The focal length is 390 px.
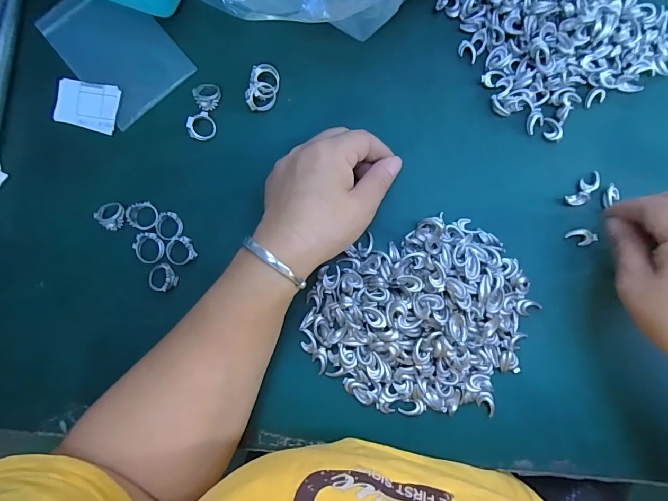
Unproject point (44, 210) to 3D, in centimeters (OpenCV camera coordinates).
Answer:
(-23.4, -3.2, 32.1)

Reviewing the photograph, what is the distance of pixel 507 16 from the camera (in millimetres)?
303

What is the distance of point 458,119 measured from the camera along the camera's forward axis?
0.31 meters

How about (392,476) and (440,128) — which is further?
(440,128)

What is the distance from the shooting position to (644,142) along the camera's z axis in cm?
30.4

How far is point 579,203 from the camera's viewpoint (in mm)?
293

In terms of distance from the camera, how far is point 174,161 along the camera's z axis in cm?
31.8

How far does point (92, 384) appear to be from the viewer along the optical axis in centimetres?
30.8

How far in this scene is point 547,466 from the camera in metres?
0.28

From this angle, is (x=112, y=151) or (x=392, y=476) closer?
(x=392, y=476)

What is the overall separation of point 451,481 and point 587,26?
327mm

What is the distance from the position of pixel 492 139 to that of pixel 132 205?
290 mm

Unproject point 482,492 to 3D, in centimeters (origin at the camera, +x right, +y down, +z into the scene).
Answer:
(8.3, 13.5, 21.4)

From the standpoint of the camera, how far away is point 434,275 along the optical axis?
27.5cm

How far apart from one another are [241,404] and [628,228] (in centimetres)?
28.3

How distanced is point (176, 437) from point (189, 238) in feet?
0.48

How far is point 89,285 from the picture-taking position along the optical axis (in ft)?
1.02

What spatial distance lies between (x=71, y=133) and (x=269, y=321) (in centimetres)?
23.0

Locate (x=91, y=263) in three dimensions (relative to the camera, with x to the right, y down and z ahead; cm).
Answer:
(-19.5, 1.0, 31.7)

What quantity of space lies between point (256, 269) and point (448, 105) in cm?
20.0
